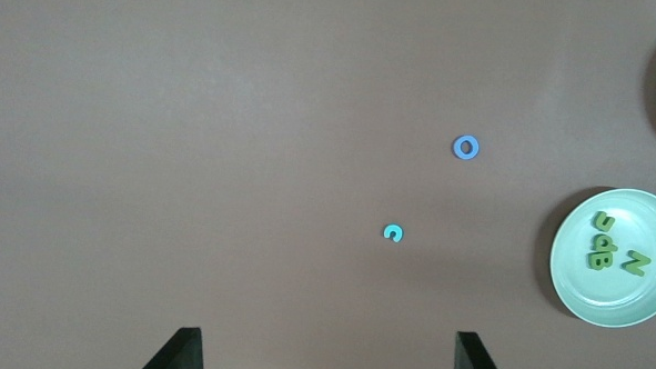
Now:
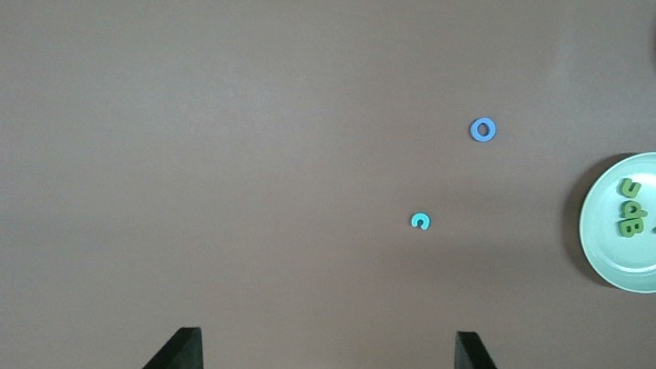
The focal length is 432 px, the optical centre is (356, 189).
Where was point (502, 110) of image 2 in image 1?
[487, 130]
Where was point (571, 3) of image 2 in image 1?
[567, 31]
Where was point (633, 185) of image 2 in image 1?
[607, 218]
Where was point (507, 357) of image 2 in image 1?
out of view
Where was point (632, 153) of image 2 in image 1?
[609, 188]
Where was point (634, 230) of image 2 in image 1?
[603, 264]
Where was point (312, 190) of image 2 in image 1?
[286, 190]
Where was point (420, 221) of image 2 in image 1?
[392, 233]
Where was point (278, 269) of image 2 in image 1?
[242, 267]
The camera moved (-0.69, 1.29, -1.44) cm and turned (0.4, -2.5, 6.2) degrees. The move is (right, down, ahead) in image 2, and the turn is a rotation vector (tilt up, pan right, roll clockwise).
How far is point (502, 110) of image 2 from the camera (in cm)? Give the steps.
Match in image 1: (487, 130)
Lens distortion: small
With the camera's turn undone = (487, 130) rotated by (-0.4, 2.5, -6.2) degrees = (501, 117)
Disparity in y = 117 − 110 = 7 px, too small to triangulate
Depth by eye ≈ 60.0 cm
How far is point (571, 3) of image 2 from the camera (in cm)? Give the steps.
Match in image 1: (567, 31)
Lens distortion: small
With the camera's turn undone = (567, 31) rotated by (-0.4, 2.5, -6.2) degrees = (572, 8)
Disparity in y = 8 − 3 = 5 px, too small to triangulate
Depth by eye ≈ 58.6 cm
